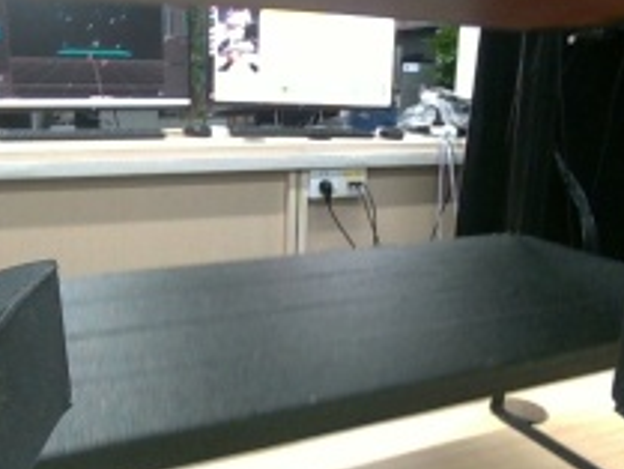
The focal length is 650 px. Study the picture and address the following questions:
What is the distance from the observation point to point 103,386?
7.87 inches

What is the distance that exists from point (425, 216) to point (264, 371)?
1612 millimetres

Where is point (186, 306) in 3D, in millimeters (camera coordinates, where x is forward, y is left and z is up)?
(275, 54, -31)

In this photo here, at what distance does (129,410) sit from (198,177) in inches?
52.26

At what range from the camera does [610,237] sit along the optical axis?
4.337ft

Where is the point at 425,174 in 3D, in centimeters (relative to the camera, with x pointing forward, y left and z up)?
(175.0, -30.2, 15.9)

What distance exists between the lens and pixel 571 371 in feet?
0.796

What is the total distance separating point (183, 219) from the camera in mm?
1492

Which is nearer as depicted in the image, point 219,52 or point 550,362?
point 550,362

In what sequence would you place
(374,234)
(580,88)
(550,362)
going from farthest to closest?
(374,234) → (580,88) → (550,362)

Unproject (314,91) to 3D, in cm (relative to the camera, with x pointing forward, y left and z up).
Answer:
(188.2, -0.7, 41.3)

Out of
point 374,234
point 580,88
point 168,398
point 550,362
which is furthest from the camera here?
point 374,234

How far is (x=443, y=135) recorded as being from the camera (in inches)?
69.94

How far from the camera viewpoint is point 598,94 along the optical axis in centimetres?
130.1

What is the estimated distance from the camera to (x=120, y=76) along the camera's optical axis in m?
1.717

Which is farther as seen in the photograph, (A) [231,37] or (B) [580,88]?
(A) [231,37]

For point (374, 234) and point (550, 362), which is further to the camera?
point (374, 234)

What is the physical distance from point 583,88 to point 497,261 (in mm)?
1101

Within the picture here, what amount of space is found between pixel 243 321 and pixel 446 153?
1.540 m

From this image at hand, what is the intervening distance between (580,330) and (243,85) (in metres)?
1.664

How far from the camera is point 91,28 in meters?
1.668

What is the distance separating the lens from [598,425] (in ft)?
1.509

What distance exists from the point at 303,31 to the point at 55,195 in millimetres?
865
